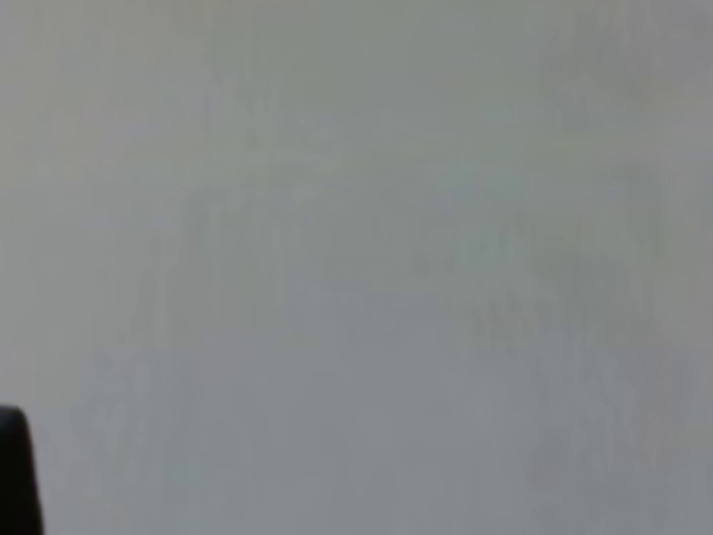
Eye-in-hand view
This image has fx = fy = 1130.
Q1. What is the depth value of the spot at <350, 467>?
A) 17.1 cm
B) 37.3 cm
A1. B) 37.3 cm

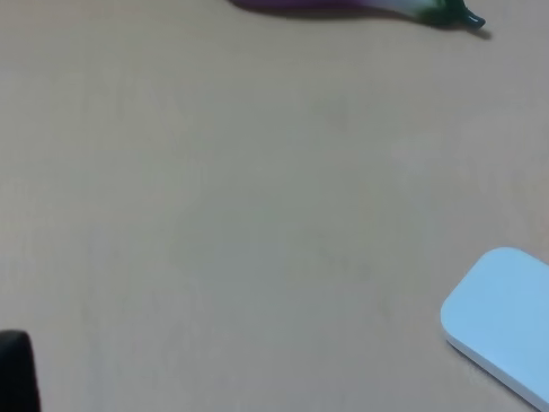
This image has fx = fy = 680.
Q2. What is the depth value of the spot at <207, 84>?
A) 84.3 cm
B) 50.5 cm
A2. B) 50.5 cm

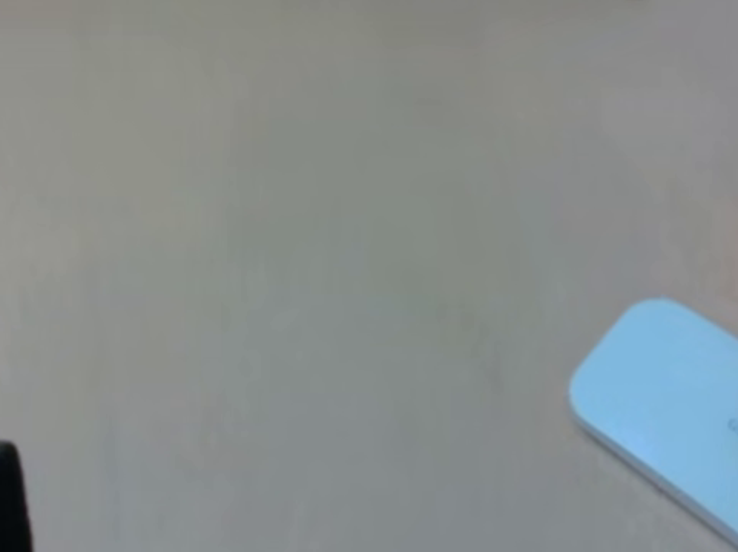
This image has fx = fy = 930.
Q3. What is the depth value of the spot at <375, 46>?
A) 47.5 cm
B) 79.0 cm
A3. A) 47.5 cm

